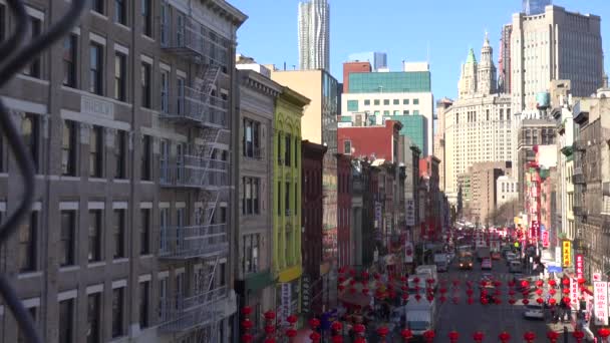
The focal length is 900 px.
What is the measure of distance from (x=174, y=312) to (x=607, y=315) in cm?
3448

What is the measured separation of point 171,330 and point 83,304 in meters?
6.20

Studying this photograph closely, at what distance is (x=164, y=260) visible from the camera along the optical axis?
3116 cm

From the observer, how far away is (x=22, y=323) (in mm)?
3848

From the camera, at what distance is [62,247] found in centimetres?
2423

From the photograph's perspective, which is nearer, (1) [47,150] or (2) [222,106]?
(1) [47,150]

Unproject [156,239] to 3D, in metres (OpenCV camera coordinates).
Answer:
(-5.07, 2.30, 30.64)

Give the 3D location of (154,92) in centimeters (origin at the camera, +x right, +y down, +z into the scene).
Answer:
(-509, -265, 3034)

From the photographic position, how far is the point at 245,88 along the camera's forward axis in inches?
1678

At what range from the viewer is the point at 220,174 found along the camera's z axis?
1475 inches

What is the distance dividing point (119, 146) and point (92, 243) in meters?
3.37

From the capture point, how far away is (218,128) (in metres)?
35.4

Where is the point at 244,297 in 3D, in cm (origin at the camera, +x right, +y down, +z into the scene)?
(-281, 584, 4175)

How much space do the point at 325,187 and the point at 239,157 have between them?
26.7 meters

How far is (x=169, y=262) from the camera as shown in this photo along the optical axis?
3162cm

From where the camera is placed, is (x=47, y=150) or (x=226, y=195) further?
(x=226, y=195)

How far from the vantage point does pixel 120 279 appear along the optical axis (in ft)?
91.2

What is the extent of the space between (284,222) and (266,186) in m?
4.94

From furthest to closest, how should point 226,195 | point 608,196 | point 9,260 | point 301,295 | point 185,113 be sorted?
point 608,196
point 301,295
point 226,195
point 185,113
point 9,260

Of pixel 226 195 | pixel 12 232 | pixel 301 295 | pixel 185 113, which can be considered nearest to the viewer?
pixel 12 232

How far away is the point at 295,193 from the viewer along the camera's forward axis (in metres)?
54.4

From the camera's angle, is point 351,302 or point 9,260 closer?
point 9,260

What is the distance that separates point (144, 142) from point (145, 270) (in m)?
4.22
